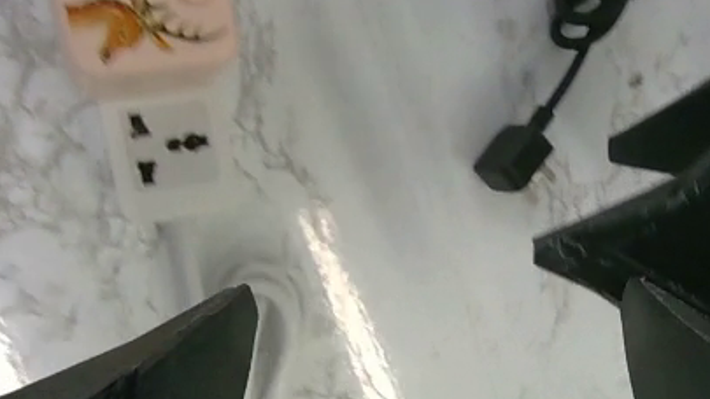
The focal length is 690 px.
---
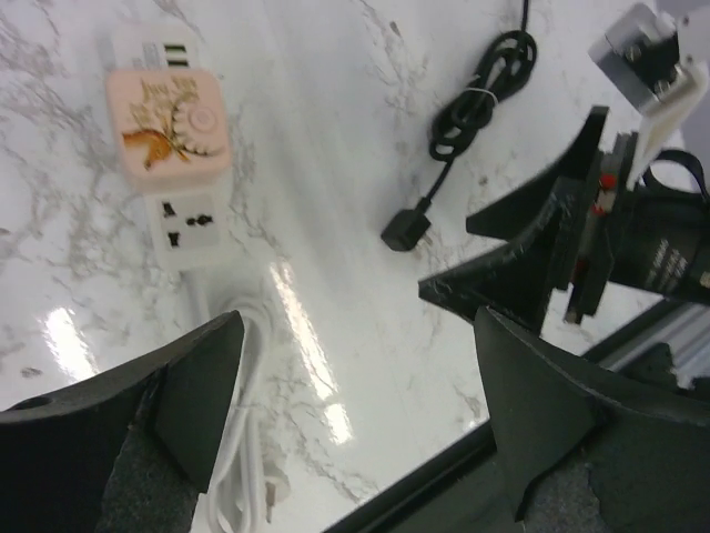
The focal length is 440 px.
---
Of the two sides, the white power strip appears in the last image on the left.
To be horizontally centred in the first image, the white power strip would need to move right.
